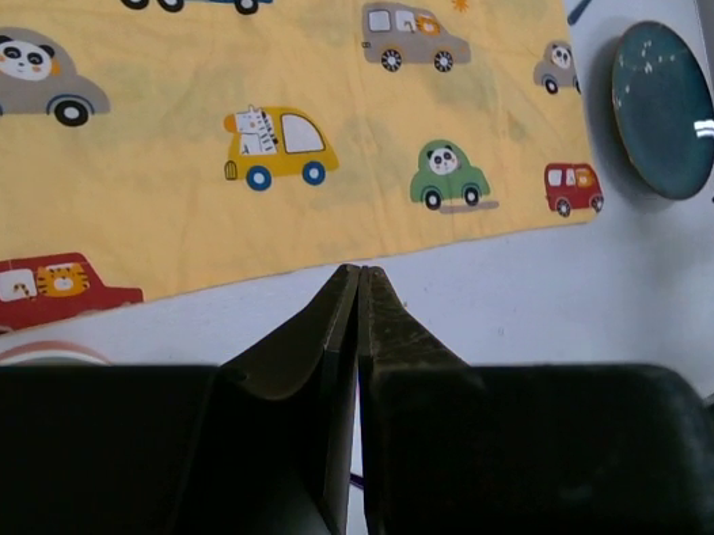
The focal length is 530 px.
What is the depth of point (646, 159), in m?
0.61
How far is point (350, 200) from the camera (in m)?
0.41
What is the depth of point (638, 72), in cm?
62.8
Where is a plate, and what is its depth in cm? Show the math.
Location: (663, 107)
Edges: (642, 24), (685, 199)
Span in the image = sqrt((685 - 642)**2 + (199 - 24)**2) = 180 px
Physical span ~ 21.4 cm
Depth = focal length * physical span / span in the image = 530 * 21.4 / 180 = 63.0 cm
